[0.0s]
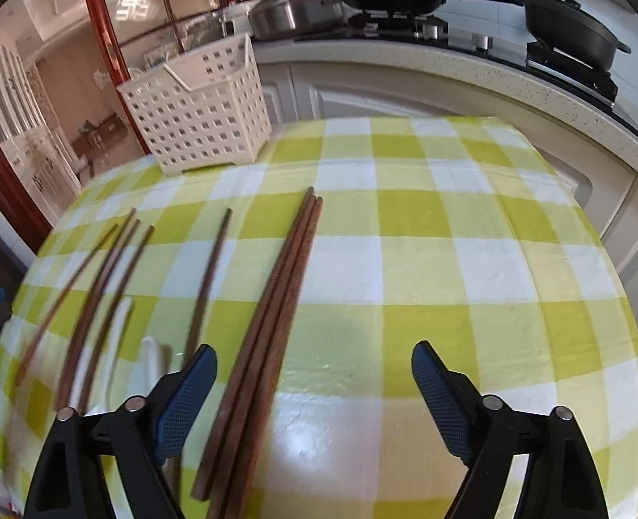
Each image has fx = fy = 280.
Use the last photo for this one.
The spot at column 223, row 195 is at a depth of 27 cm.
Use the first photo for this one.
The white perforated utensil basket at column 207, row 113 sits 25 cm from the camera.
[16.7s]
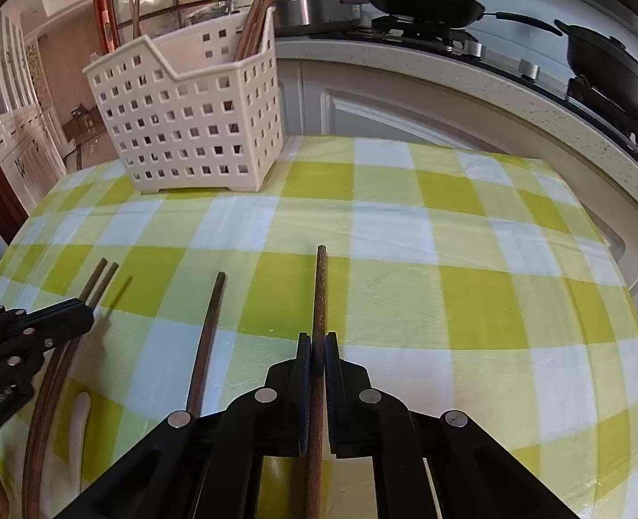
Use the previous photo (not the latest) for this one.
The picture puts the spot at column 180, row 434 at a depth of 7 cm.
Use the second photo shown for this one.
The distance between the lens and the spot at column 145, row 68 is 13 cm.
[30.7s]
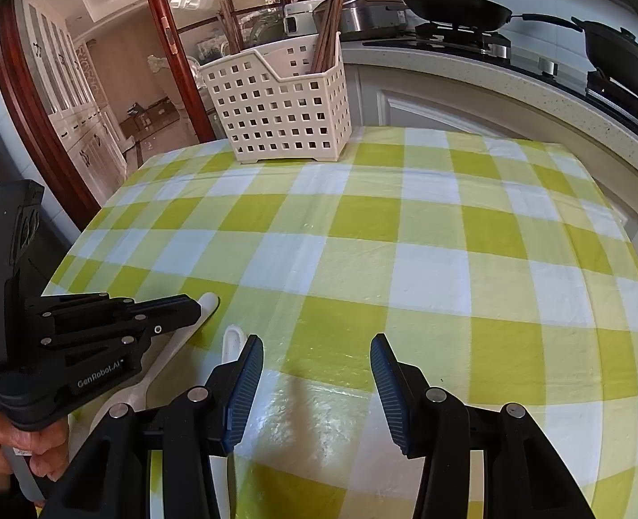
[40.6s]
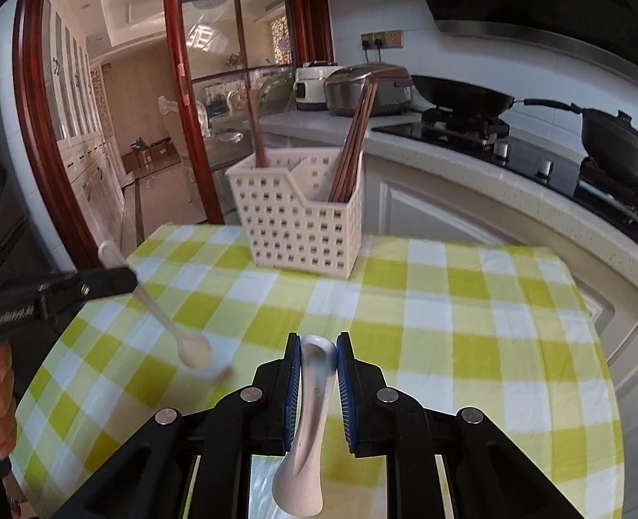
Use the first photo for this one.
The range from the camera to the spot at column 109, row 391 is 14 cm.
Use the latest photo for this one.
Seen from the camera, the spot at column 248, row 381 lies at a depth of 25 cm.
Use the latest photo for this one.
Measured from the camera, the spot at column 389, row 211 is 70 cm away.
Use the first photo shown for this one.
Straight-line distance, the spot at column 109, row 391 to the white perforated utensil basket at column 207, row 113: 28 cm.
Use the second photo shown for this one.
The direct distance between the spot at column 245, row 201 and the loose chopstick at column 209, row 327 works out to 11 cm.
